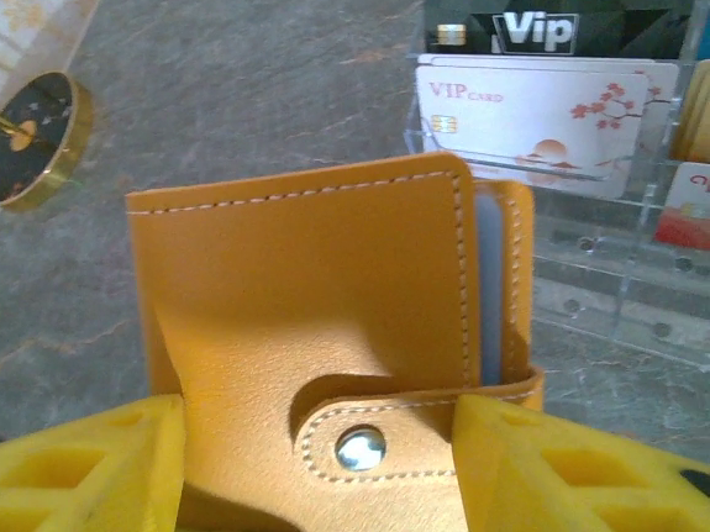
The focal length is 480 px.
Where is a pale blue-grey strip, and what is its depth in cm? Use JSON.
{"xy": [488, 278], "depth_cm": 8.9}
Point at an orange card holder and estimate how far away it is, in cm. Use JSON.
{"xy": [303, 290], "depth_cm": 8.7}
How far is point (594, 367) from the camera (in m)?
0.221
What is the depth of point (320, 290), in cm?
8.7
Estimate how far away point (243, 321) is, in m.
0.089
